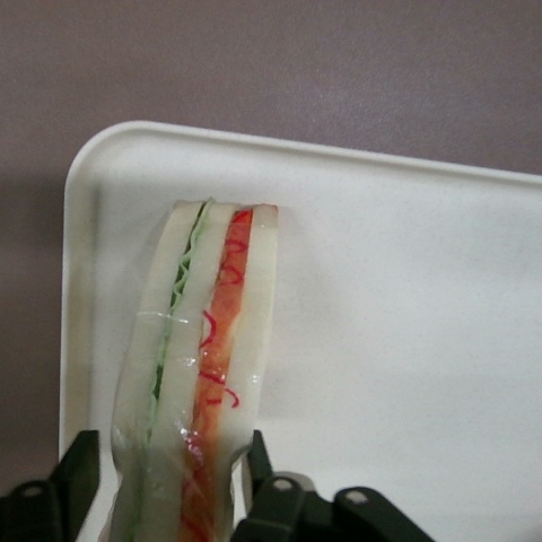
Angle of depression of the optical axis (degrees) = 76
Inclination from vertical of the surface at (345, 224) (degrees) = 88
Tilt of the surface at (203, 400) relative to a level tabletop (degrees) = 34
